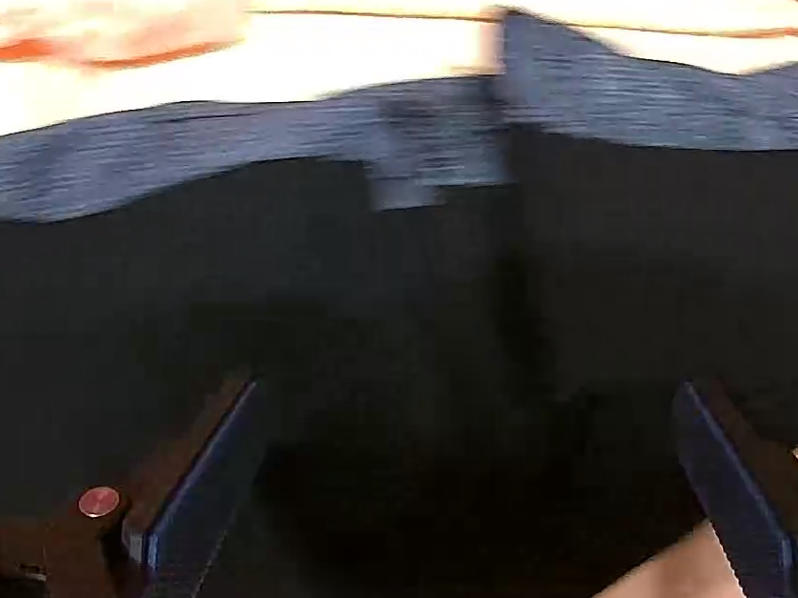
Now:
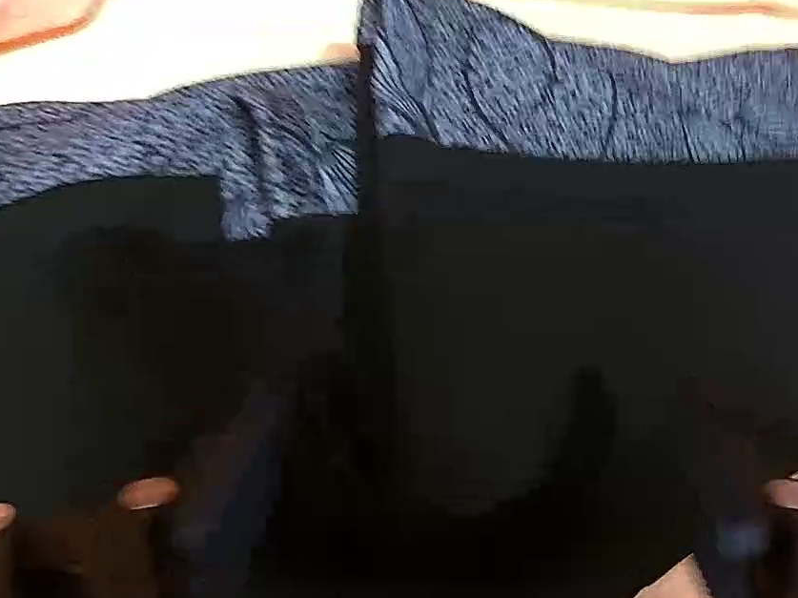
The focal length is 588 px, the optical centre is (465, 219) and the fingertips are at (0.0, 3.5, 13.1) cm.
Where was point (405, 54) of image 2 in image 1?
[533, 65]
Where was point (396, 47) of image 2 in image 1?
[526, 59]
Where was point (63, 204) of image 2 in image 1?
[228, 183]
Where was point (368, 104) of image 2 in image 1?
[496, 105]
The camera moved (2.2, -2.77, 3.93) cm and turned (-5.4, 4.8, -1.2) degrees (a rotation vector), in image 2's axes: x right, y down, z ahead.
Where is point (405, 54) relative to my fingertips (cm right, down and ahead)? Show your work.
Same point in image 1: (533, 65)
Lens distortion: small
Corrected for the turn = (533, 65) rotated by (5.4, -4.8, 1.2) degrees = (489, 6)
Disparity in x = 489 - 405 = 84 px
Pixels from centre = 489 - 465 = 24 px
Depth = (focal length × move right - pixels from centre × move ahead) / disparity = (588 × 2.2 - 24 × 3.93) / 84 = (1293.6 - 94.32) / 84 = 1199.28 / 84 = 14.3 cm
Right of the camera = (x - centre x) × depth / focal length = (405 - 465) × 14.3 / 588 = -1.5 cm
Down from the camera = (y - centre y) × depth / focal length = (54 - 219) × 14.3 / 588 = -4.0 cm
Offset = (right, down, depth) - fingertips = (-1.5, -4.0, 14.3) - (0.0, 3.5, 13.1) = (-1.5, -7.5, 1.2) cm
Would closing now pinch that exact spot? no
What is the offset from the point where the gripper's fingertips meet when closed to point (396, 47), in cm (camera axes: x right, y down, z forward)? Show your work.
Same point in image 1: (526, 59)
Lens distortion: small
Corrected for the turn = (526, 59) rotated by (5.4, -4.8, 1.2) degrees = (482, 0)
Disparity in x = 482 - 396 = 86 px
Pixels from centre = 482 - 465 = 17 px
Depth = (focal length × move right - pixels from centre × move ahead) / disparity = (588 × 2.2 - 17 × 3.93) / 86 = (1293.6 - 66.81) / 86 = 1226.79 / 86 = 14.3 cm
Right of the camera ≈ -1.7 cm
Down from the camera ≈ -4.3 cm
Offset = (right, down, depth) - fingertips = (-1.7, -4.3, 14.3) - (0.0, 3.5, 13.1) = (-1.7, -7.8, 1.2) cm
Would closing now pinch that exact spot? no
